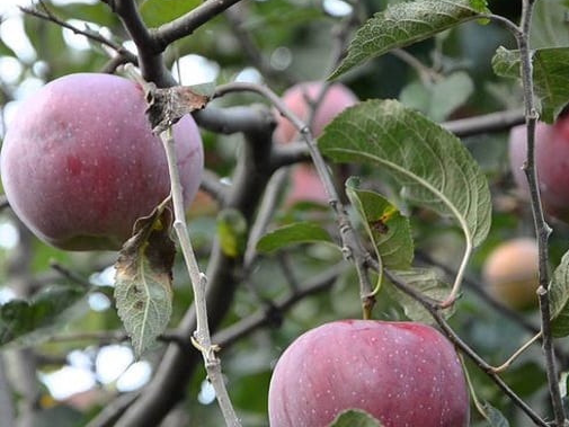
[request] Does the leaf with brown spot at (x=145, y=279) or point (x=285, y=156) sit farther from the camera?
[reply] point (x=285, y=156)
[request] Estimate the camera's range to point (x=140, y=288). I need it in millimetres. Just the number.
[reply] 662
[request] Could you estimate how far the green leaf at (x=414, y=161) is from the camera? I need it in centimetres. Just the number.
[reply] 73.2
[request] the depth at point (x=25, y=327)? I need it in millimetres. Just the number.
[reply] 810
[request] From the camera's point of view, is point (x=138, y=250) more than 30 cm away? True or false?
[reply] true
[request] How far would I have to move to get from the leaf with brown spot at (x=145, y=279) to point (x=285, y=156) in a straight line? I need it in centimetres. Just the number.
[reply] 20.3
